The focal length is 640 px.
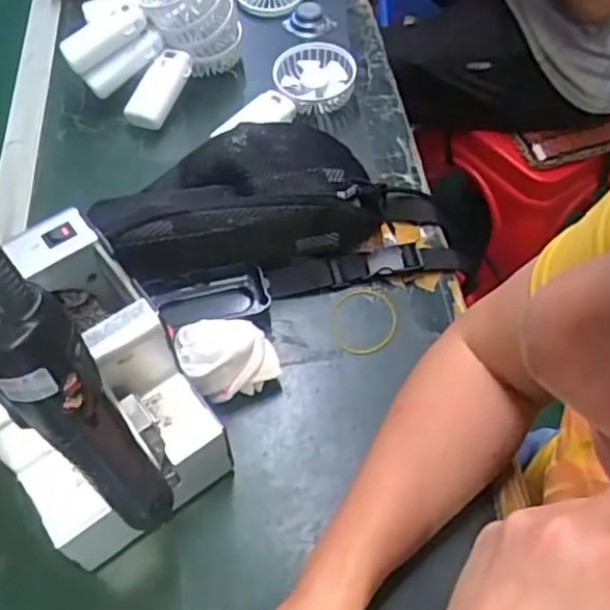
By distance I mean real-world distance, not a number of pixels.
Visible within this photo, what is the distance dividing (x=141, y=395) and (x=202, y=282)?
0.15 meters

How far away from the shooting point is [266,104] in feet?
2.15

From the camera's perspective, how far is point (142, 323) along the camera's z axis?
38.9 centimetres

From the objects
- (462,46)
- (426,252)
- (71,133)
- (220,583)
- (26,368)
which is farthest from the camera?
(462,46)

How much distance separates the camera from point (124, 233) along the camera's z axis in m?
0.53

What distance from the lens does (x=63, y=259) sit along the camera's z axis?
41.7cm

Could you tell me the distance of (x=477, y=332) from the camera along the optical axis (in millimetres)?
466

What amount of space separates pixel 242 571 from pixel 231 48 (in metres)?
0.53

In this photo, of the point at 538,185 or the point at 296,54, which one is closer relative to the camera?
the point at 296,54

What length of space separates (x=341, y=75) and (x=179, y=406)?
0.42 meters

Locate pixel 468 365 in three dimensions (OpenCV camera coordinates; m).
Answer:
(0.116, 0.043, 0.464)

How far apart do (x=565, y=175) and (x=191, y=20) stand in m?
0.57

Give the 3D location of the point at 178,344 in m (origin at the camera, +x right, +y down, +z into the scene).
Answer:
(-0.099, 0.031, 0.493)

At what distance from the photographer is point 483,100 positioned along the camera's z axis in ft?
2.94

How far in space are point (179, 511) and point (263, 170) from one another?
0.987ft

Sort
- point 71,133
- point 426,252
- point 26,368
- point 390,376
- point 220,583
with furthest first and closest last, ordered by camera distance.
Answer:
point 71,133 > point 426,252 > point 390,376 > point 220,583 > point 26,368

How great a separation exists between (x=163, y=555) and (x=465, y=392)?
0.795 ft

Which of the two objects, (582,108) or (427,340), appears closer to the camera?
(427,340)

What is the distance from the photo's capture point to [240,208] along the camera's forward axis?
0.52m

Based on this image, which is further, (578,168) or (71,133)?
(578,168)

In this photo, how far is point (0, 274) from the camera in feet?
0.73

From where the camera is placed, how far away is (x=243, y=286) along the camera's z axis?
1.843ft

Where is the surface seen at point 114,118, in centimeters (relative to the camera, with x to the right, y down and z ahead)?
(-20.8, -20.3, 68.0)
